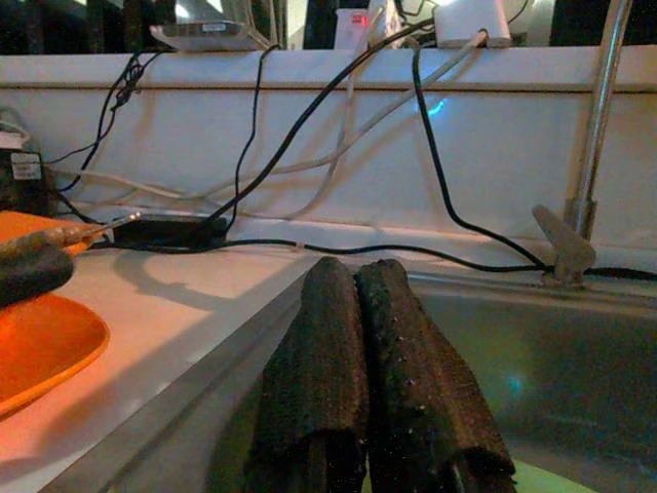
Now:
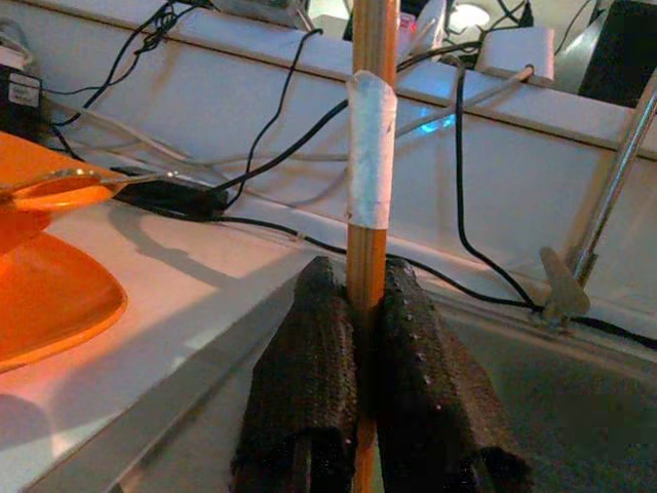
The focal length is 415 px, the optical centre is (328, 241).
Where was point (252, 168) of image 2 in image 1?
[240, 191]
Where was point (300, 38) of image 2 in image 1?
[258, 58]
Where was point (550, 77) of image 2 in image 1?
[506, 36]
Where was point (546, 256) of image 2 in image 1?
[540, 215]
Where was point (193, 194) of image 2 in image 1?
[191, 227]
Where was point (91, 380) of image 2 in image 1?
[76, 417]
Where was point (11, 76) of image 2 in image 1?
[12, 157]
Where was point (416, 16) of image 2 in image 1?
[366, 9]
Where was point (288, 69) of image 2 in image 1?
[255, 90]
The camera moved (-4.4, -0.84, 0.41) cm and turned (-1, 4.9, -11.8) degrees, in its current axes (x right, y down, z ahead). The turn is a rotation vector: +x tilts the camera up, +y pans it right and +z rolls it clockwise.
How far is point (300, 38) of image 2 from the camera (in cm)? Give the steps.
In image 1: (258, 58)
Lens distortion: small
Corrected for the turn = (258, 58) rotated by (1, -4.9, 11.8) degrees = (261, 32)
Shift in x = 261 - 300 = -39 px
Pixels from centre = 261 - 328 = -67 px
Depth = (focal length × move right - pixels from centre × move ahead) / shift = (415 × (-4.4) - (-67) × 0.41) / (-39) = (-1826 - (-27.47)) / (-39) = -1798.53 / (-39) = 46.1 cm
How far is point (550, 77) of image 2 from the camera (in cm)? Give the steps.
In image 1: (506, 36)
Lens distortion: small
Corrected for the turn = (506, 36) rotated by (1, -4.9, 11.8) degrees = (504, 71)
Shift in x = 504 - 550 = -46 px
Pixels from centre = 504 - 328 = 176 px
Depth = (focal length × move right - pixels from centre × move ahead) / shift = (415 × (-4.4) - 176 × 0.41) / (-46) = (-1826 - 72.16) / (-46) = -1898.16 / (-46) = 41.3 cm
